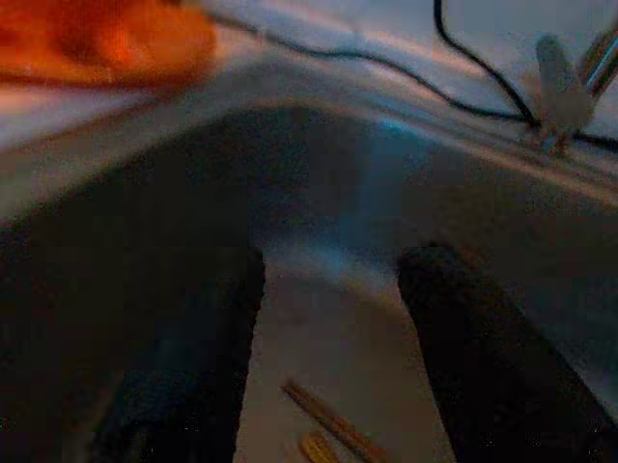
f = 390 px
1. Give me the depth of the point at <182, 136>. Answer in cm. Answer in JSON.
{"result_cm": 24}
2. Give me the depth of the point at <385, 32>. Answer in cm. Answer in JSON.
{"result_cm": 37}
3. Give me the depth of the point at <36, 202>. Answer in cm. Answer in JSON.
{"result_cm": 16}
